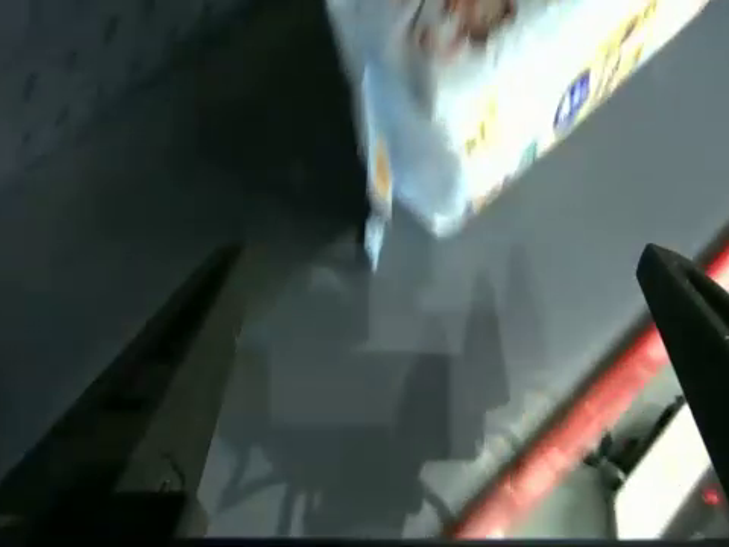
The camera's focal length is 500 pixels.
Guess how far the white pack at (518, 91) is from the lens. Report lengths in mm. Roughly is fine. Spell it out.

one hundred eighty-two millimetres

Which is nearer to us in this shot, the surface at (634, 69) or the surface at (257, 107)?

the surface at (634, 69)

I need the actual distance from the surface at (634, 69) to the white pack at (518, 91), not the on-screen one. Report lengths in mm. Roughly is fine. Spell it out.

one hundred twenty-six millimetres

Estimate the true distance between the surface at (128, 73) and the surface at (260, 131). Report lengths in mm. Roughly is fine. Spell it out.

eighty-two millimetres

